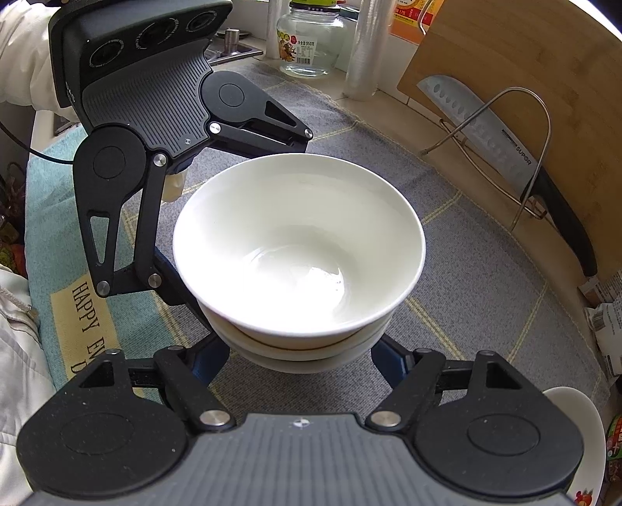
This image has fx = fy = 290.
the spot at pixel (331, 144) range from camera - 305 millimetres.
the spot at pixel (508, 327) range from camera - 208 millimetres.
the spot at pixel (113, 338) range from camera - 175 millimetres.
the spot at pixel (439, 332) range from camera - 201 millimetres.
